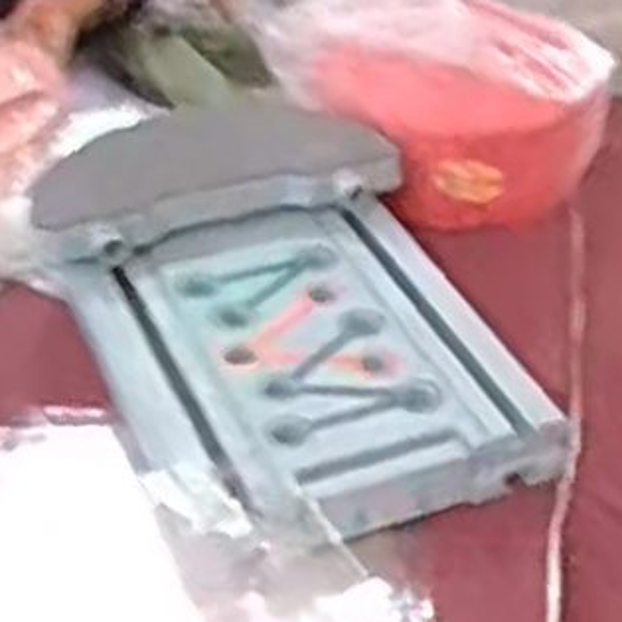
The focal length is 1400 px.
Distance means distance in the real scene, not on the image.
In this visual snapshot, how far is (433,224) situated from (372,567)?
481mm

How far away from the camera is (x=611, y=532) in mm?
1083

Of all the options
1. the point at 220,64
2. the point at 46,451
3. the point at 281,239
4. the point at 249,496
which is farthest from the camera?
the point at 220,64

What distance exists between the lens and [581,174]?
1507 mm

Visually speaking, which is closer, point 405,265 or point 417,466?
point 417,466

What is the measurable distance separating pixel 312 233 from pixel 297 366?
0.185m

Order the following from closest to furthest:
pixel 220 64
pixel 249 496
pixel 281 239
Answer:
pixel 249 496
pixel 281 239
pixel 220 64

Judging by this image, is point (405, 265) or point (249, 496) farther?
point (405, 265)

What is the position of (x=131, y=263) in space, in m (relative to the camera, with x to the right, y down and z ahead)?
(-0.159, -0.041, 1.269)

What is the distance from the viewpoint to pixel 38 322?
125.3 cm

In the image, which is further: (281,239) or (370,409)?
(281,239)

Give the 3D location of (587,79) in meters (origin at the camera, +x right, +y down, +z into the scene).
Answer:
(0.289, -0.241, 1.468)

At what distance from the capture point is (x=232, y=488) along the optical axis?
1031 mm

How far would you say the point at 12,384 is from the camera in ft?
4.002

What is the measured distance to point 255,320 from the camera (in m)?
1.225

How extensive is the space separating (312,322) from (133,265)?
6.96 inches

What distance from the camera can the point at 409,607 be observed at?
103.0 cm

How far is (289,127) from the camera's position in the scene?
4.496 feet

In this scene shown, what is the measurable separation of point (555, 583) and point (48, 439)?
434 mm

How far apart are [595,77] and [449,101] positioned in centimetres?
19.8

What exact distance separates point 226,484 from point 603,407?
13.79 inches

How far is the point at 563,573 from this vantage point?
103.9cm

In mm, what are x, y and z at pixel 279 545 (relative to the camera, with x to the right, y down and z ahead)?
(-24, 175, 1044)
